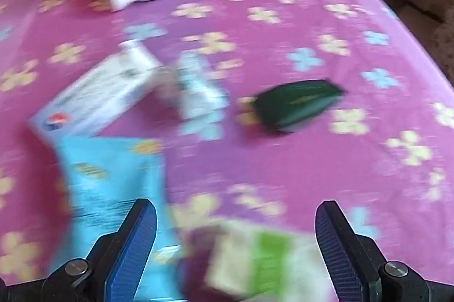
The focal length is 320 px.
To drag the dark green pouch toward the middle of the image, which side of it do you hold, right or left? -> left
Knock the crumpled wrapper into the light blue packet at pixel [114, 201]: which way does the light blue packet at pixel [114, 201] go on camera, left or right? -> left
If the image were flipped so that up becomes down, which side of the light blue packet at pixel [114, 201] would the dark green pouch be on, right or left? -> right
Which half of the photo could be discarded by mistake without losing the part of the white box at pixel [101, 99], left or right? -> right
